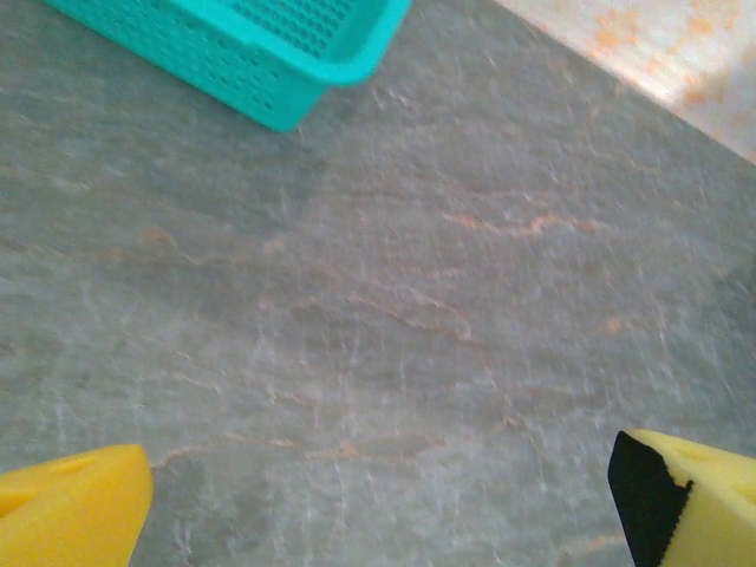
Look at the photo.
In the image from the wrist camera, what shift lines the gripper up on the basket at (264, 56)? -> 66mm left and 75mm up, roughly.
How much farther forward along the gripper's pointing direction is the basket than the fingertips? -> I'd say 224mm.
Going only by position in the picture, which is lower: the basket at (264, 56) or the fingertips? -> The fingertips are lower in the picture.
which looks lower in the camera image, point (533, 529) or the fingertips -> Point (533, 529) is lower in the camera image.
